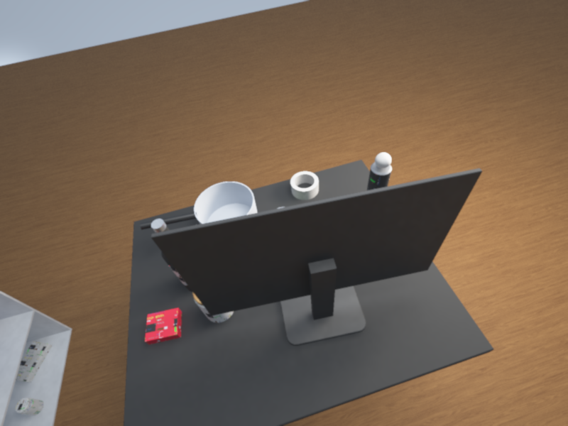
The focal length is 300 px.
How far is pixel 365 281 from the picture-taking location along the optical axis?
2.525ft

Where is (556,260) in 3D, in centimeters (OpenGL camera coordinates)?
(145.5, -25.6, -162.6)

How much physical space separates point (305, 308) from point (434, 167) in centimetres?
173.5

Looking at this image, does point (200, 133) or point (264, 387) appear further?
point (200, 133)

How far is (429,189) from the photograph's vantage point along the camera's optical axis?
0.53m

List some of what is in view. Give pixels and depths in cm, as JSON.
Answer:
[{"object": "box", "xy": [163, 326], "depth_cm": 85.1}, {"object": "ball", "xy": [383, 160], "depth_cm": 75.8}, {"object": "monitor", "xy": [316, 243], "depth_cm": 59.5}]

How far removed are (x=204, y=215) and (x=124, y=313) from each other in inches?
39.60

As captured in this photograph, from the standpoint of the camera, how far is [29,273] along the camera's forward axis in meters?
1.91

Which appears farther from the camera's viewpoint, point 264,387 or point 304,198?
point 304,198

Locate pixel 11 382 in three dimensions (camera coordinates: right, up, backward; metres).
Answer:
(-1.108, -0.687, -1.235)

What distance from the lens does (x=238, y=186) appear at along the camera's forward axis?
3.511ft

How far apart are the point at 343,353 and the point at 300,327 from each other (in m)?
0.13

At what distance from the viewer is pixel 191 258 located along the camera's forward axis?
1.840 ft

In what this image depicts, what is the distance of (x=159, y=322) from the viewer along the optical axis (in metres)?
0.86

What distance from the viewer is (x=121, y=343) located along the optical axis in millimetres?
1574

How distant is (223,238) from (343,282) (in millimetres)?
361

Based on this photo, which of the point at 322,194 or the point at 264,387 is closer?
the point at 264,387

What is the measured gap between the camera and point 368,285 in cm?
89.8
